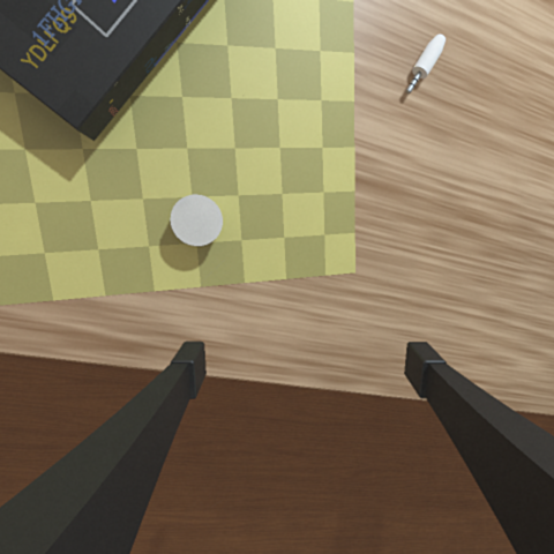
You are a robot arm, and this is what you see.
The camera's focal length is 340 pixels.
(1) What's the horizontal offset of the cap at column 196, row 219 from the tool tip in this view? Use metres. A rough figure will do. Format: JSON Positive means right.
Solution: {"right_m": -0.06}
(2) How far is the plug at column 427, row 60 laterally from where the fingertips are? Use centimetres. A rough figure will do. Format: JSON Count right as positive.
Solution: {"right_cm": 8}
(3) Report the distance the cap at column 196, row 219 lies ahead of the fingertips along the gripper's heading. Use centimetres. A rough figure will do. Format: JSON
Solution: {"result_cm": 4}
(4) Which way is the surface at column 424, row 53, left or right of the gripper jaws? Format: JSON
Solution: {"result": "right"}
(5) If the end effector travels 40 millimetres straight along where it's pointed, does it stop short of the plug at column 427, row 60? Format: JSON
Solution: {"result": true}
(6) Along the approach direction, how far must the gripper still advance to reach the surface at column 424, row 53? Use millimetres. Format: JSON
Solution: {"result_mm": 88}
